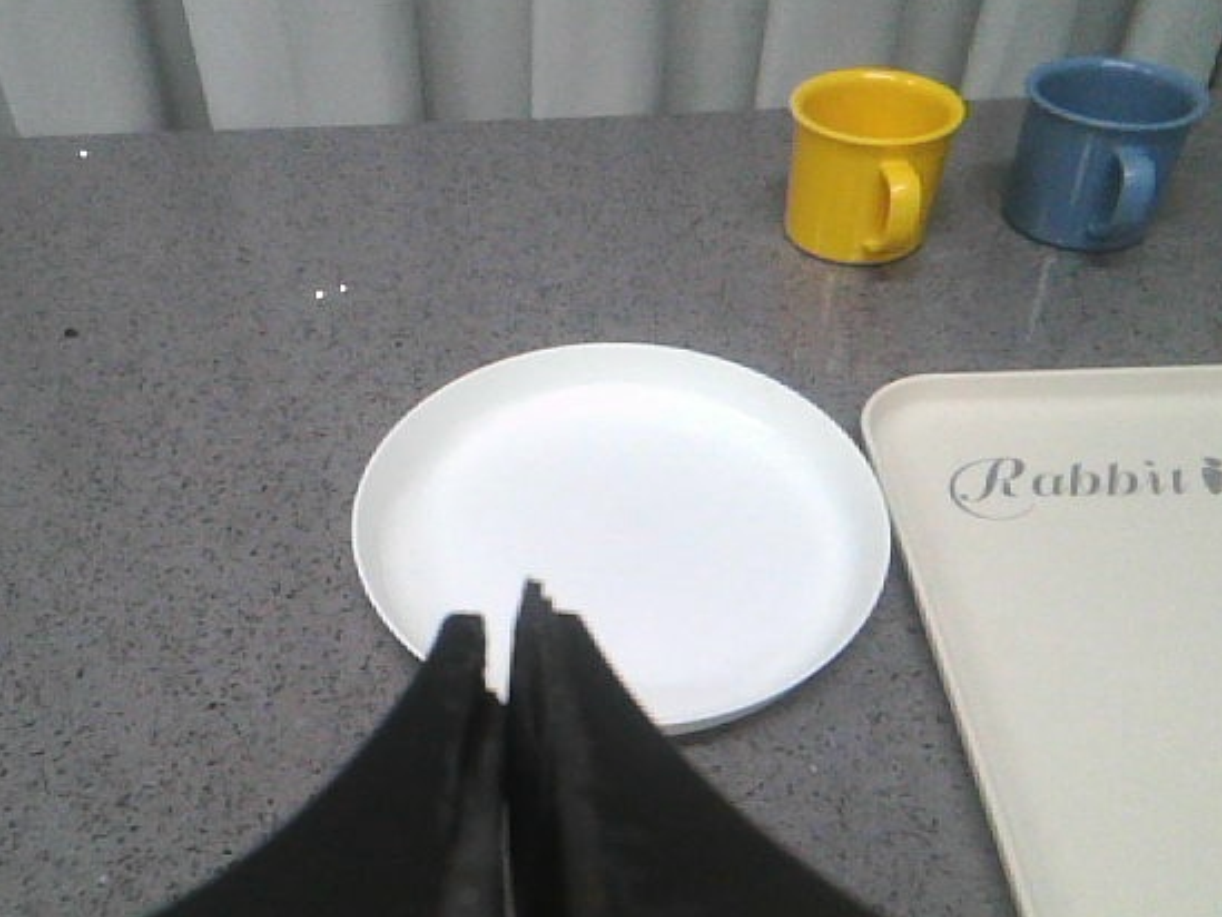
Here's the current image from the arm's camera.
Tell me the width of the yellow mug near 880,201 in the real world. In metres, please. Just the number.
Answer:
0.065
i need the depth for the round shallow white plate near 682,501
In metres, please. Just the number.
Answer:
0.411
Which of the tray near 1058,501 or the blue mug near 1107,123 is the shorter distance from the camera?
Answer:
tray
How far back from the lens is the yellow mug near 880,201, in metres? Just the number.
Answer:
0.491
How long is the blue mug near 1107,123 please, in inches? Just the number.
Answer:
3.6
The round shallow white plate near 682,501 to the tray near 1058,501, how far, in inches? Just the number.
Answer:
5.2
